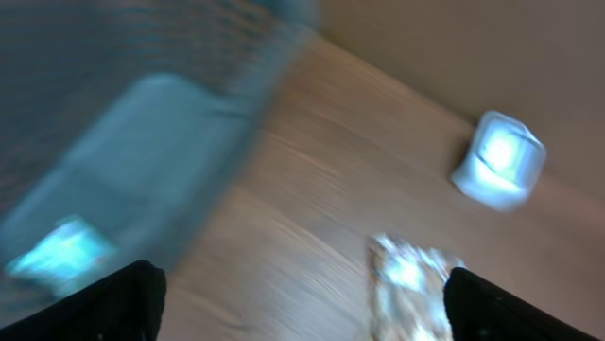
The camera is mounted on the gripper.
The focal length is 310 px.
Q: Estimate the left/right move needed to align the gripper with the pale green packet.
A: Left 29.9 cm.
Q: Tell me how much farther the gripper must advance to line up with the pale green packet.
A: Approx. 21.9 cm.
